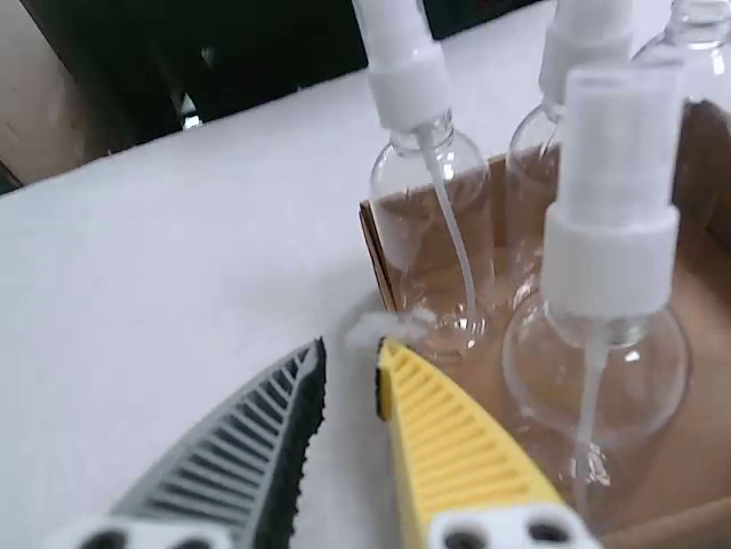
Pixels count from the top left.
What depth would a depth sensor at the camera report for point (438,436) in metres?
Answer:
Approximately 0.104 m.
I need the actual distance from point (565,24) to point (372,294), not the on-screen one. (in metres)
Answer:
That's roughly 0.151 m.
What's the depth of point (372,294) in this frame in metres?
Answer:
0.257 m.
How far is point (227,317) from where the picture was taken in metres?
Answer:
Estimated at 0.269 m.
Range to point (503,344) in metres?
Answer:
Its depth is about 0.212 m.
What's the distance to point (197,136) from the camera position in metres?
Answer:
I'd estimate 0.409 m.
